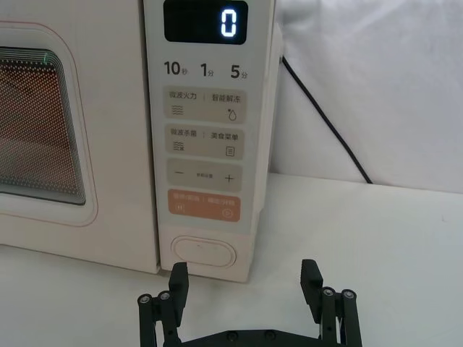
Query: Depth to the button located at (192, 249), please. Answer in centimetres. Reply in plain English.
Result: The range from the camera to the button located at (192, 249) is 24.3cm.
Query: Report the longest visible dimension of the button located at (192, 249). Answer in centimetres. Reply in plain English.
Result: Along its longest axis, the button located at (192, 249) measures 5.6cm.
